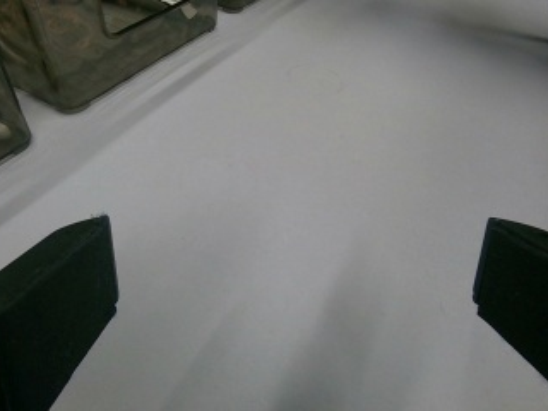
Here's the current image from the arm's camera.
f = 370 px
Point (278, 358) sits 14cm from the camera.
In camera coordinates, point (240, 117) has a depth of 23cm.
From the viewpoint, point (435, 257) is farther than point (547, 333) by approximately 11cm.
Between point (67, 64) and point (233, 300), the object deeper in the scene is point (67, 64).
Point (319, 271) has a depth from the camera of 17cm.
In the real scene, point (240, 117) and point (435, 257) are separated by 13cm, point to point.
